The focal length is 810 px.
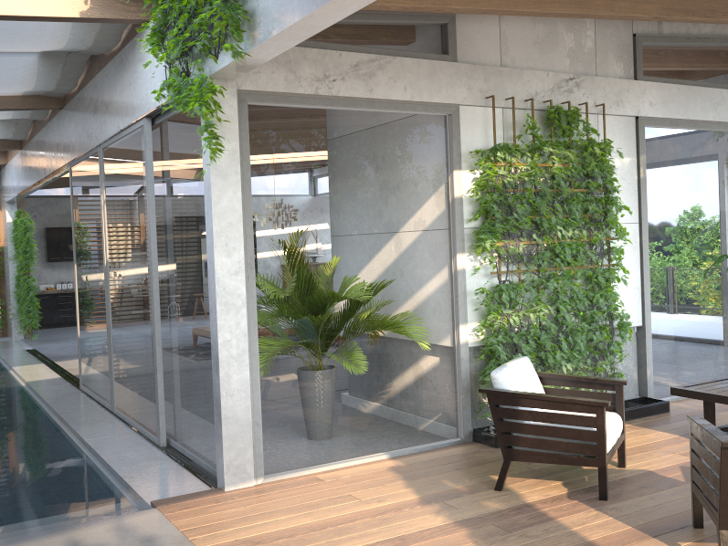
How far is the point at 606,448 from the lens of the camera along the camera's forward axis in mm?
4823

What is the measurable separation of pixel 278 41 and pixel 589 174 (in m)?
3.37

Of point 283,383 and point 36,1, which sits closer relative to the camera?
point 283,383

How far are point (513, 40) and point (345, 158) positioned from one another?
73.6 inches

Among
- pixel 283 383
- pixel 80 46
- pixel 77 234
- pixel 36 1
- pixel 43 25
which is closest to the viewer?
pixel 283 383

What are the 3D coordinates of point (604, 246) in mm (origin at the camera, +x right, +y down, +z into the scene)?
(2082, -233, 6937)

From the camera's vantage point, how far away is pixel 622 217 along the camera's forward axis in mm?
7183

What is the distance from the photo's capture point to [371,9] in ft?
17.9

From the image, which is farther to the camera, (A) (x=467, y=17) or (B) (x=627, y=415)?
(B) (x=627, y=415)

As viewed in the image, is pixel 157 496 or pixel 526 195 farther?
pixel 526 195

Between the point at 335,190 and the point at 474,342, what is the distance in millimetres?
1679

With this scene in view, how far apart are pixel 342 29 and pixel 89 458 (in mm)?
4024

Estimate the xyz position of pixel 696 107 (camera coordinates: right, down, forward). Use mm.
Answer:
(3179, -1585, 7602)

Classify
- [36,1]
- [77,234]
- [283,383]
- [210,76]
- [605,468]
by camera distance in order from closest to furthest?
[605,468] < [210,76] < [283,383] < [36,1] < [77,234]

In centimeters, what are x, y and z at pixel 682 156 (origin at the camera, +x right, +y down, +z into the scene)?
(304, -111, 760)

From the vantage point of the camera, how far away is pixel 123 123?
24.0 ft

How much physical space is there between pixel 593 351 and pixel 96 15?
478 centimetres

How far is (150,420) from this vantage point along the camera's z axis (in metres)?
7.09

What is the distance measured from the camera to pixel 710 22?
7097 millimetres

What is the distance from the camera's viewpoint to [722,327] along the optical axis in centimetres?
789

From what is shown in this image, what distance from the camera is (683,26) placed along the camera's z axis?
24.9ft

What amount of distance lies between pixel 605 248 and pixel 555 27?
1.96m

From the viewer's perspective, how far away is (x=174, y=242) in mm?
6476
